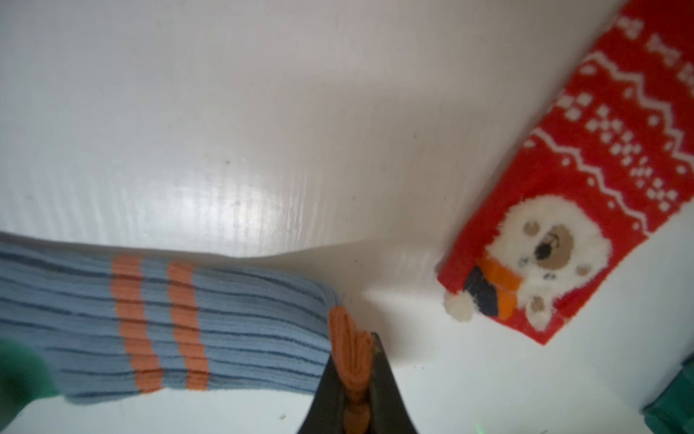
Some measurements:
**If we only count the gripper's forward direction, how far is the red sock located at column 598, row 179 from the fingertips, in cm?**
about 3.0cm

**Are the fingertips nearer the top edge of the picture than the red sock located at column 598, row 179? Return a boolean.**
false

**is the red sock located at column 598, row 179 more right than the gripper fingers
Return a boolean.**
true

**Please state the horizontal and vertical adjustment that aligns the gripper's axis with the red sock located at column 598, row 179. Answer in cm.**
right by 9.9cm, up by 5.6cm

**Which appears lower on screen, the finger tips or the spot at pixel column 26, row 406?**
the spot at pixel column 26, row 406

